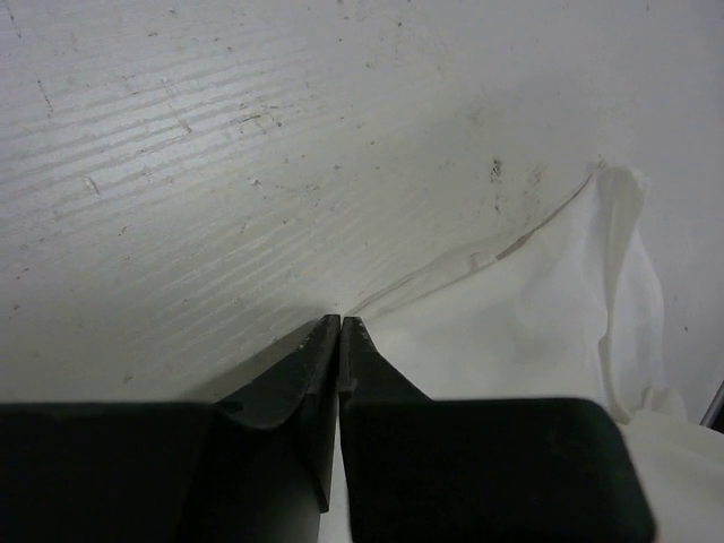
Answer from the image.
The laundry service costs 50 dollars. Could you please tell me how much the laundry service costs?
The laundry service costs 50 dollars.
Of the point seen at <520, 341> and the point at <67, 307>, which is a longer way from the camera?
the point seen at <520, 341>
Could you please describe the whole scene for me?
A piece of thin white fabric lies on a pale, scuffed surface with faint streaks of reflected light and small dark marks. The dark jaws of a gripper reach in from the bottom of the view, with their tips meeting near the edge of the fabric.
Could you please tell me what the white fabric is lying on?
The white fabric is lying on a pale, scuffed surface.
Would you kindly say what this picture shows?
It shows a dark gripper at the edge of a thin white cloth on a pale, marked surface.
